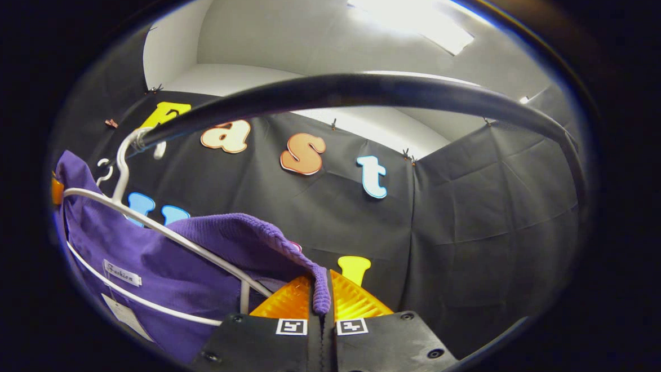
- the rail seen at (352, 92) z distance from camera: 5.7 centimeters
- nearest pick (pixel (439, 156), pixel (286, 163)): Pixel (286, 163)
- spatial distance the rail seen at (352, 92) to pixel (430, 202): 110.3 centimeters
